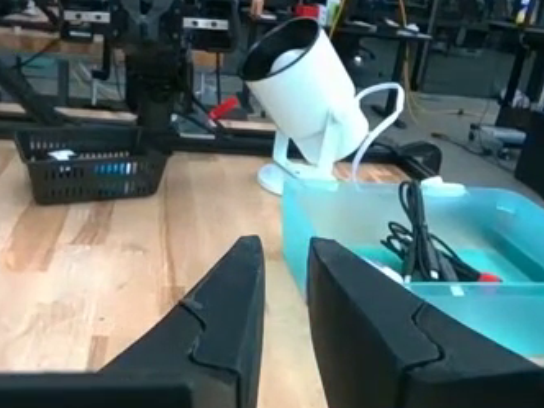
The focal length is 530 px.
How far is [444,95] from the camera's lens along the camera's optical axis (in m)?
4.87

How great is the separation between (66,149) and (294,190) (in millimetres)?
295

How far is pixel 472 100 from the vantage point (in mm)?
4914

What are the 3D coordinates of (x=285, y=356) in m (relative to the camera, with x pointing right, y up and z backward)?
(0.009, -0.105, -0.378)

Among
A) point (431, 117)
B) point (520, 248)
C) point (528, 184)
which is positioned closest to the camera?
point (520, 248)

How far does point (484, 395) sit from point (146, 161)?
0.55 metres

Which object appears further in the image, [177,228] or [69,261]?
[177,228]

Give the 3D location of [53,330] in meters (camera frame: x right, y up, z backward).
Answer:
(-0.151, -0.087, -0.365)

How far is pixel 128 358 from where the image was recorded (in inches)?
2.46

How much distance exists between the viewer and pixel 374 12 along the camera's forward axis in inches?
165.08

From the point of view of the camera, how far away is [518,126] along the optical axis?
4.17 m

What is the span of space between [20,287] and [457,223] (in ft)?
1.39

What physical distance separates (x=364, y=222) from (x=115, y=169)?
26.4 cm

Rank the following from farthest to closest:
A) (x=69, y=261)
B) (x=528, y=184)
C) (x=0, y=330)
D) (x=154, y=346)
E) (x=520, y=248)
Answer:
1. (x=528, y=184)
2. (x=520, y=248)
3. (x=69, y=261)
4. (x=0, y=330)
5. (x=154, y=346)

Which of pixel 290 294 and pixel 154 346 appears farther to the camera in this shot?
pixel 290 294

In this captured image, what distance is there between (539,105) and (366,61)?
144.3cm

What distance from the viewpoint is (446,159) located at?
3.74 m

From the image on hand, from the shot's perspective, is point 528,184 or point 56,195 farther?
point 528,184

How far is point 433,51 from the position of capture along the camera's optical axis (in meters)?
4.68

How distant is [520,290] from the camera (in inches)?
15.11

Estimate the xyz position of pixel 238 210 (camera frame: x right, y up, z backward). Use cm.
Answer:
(-3.8, -0.7, -59.4)

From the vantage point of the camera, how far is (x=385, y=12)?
421.2 centimetres

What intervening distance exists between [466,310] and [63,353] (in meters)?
0.27
